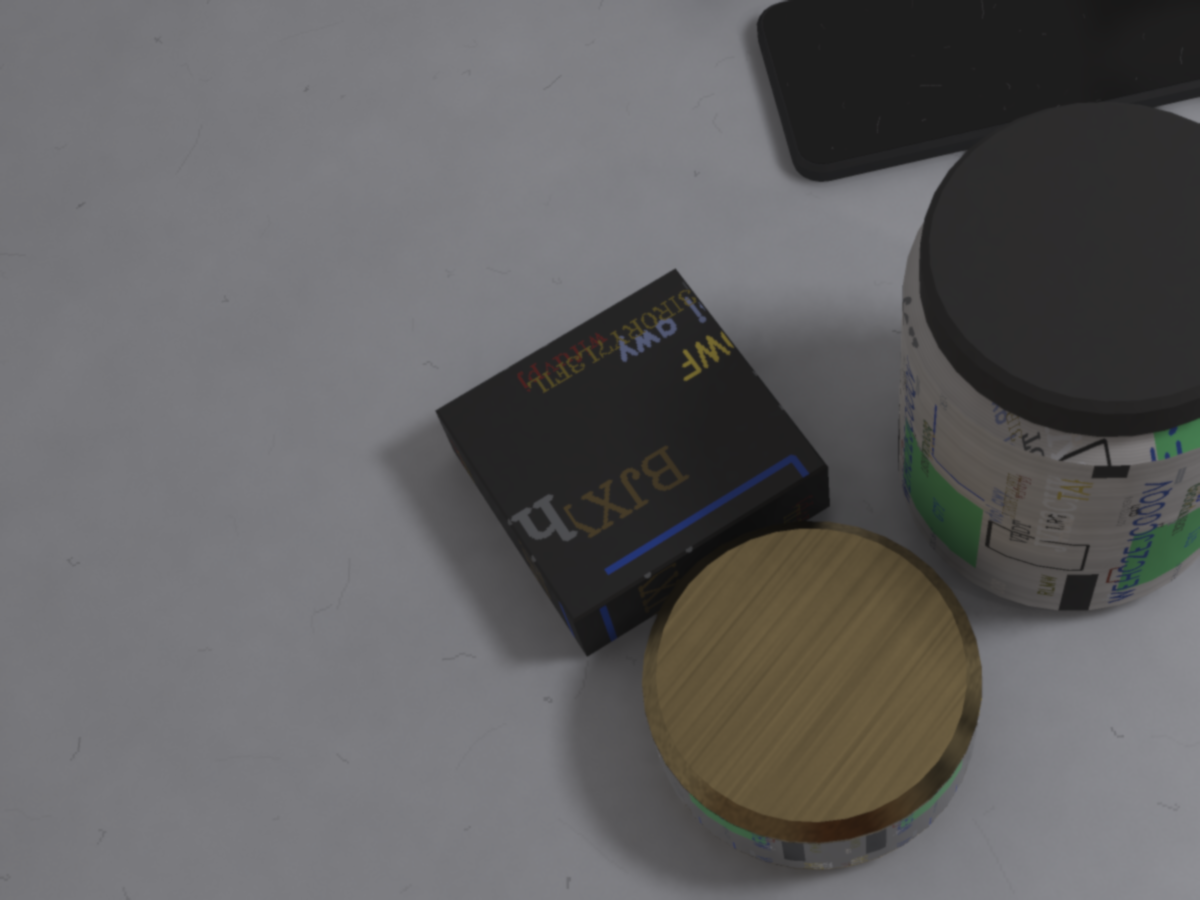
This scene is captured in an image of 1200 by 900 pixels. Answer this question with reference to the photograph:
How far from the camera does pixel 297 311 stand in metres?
0.562

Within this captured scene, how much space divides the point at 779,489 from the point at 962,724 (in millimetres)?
81

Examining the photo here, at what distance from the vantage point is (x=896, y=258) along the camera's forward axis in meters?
0.542

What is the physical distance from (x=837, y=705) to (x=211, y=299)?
24.4cm

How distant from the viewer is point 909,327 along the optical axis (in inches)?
16.68

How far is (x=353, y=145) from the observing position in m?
0.588

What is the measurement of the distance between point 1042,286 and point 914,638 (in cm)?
9.9

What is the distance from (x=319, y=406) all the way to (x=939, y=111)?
209 mm

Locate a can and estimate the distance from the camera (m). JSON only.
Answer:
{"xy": [813, 694], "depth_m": 0.449}

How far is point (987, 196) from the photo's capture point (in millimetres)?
414

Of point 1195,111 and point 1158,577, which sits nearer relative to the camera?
point 1158,577

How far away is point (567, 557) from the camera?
19.00 inches

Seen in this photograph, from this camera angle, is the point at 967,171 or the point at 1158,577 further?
the point at 1158,577

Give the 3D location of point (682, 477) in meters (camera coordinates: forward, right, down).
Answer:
(0.489, 0.022, 0.007)

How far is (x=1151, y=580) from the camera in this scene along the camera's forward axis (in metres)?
0.469

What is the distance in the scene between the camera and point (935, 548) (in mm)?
490

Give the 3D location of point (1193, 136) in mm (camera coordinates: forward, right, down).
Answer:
(414, 135, -72)

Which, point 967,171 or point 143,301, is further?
point 143,301
